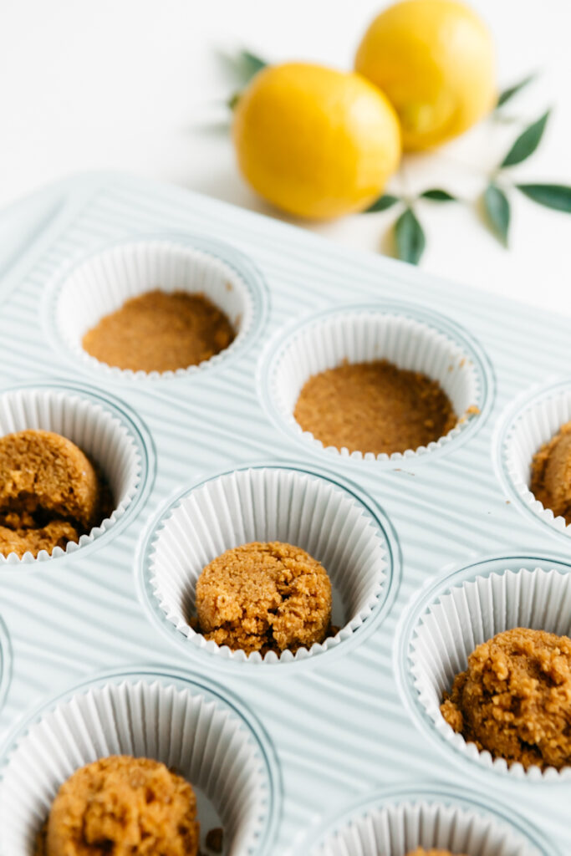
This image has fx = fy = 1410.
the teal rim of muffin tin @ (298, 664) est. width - 7.7 centimeters
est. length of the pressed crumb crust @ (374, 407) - 5.4 centimeters
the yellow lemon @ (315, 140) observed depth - 49.3 centimeters
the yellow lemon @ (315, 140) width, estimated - 6.0 centimeters
